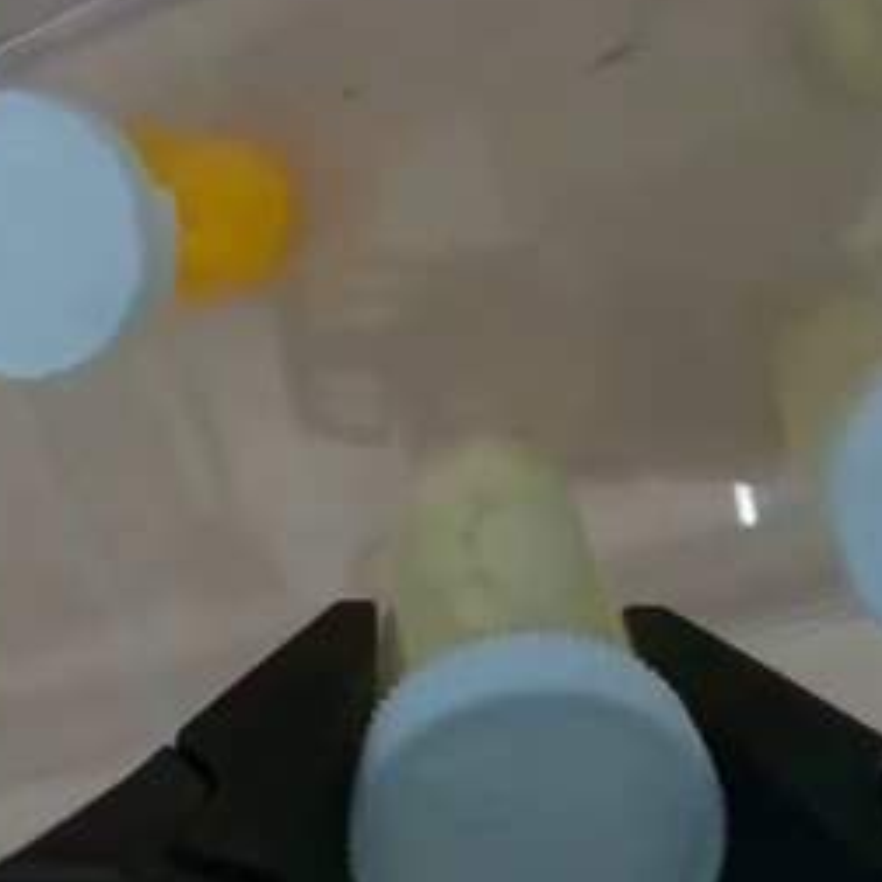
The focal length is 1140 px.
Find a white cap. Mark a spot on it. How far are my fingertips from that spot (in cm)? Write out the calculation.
Where the fingertips would meet: pixel (513, 669), depth ≈ 11.0 cm
White cap: pixel (533, 796), depth ≈ 7.7 cm
Ahead = object depth − fingertip depth = 7.7 − 11.0 = -3.3 cm
Right of the fingertips ≈ -0.2 cm
Down from the fingertips ≈ 0.3 cm
Distance = √(ahead² + right² + down²) = √((-3.3)² + (-0.2)² + 0.3²) = 3.3 cm
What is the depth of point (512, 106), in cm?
15.7
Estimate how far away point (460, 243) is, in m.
0.163
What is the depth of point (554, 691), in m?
0.076
